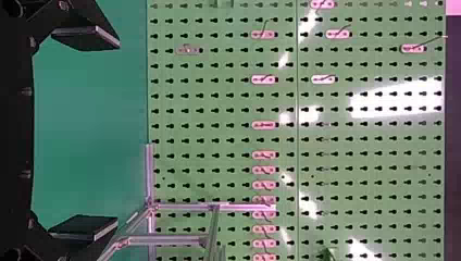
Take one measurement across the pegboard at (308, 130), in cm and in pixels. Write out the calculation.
Real span ≈ 97.3 cm
Opposite edges: (150, 130), (443, 130)
Span in the image = 443 − 150 = 293 px
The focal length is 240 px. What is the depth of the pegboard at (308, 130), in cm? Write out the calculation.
Depth = focal length × real span ÷ span in the image = 240 × 97.3 ÷ 293 = 79.7 cm
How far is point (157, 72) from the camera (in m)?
0.769
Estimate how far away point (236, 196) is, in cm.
77.7
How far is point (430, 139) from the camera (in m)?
0.776
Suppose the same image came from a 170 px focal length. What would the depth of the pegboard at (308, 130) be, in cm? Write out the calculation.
Depth = focal length × real span ÷ span in the image = 170 × 97.3 ÷ 293 = 56.5 cm
